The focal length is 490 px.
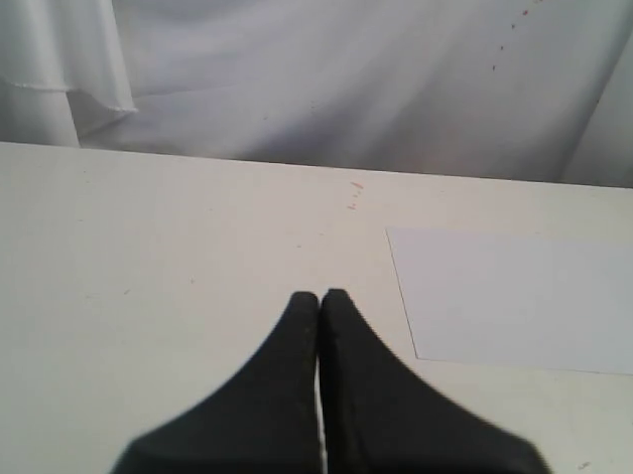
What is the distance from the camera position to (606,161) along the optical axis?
0.81 metres

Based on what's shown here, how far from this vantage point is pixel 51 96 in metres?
0.70

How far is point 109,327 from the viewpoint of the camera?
0.40 metres

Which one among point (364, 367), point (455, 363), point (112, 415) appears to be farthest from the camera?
point (455, 363)

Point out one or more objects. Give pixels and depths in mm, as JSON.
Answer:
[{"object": "paper", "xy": [518, 295], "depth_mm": 469}]

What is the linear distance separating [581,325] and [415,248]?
6.50 inches

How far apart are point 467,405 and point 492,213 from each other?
0.31 m

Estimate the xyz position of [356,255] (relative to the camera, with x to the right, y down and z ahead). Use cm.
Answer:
(4.1, 1.8, 50.5)

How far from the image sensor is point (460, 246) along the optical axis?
0.54 m

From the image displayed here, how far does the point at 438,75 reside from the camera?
0.77 metres

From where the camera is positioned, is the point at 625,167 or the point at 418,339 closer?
the point at 418,339

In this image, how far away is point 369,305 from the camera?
0.44m

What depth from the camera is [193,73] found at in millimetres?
742

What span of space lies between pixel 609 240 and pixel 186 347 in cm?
47.6

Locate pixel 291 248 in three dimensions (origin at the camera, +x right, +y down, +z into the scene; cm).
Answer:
(-2.5, 1.1, 50.9)

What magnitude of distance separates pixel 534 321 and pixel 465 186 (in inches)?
10.47

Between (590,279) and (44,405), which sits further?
(590,279)

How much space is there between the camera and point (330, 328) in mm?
106
